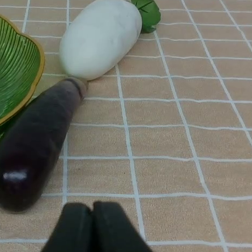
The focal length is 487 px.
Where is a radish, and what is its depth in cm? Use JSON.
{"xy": [100, 37], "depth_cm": 42.7}
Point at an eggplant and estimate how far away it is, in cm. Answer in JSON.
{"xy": [36, 141], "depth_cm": 30.4}
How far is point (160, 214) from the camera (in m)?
0.309
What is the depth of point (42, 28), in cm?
53.2
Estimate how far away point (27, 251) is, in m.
0.280
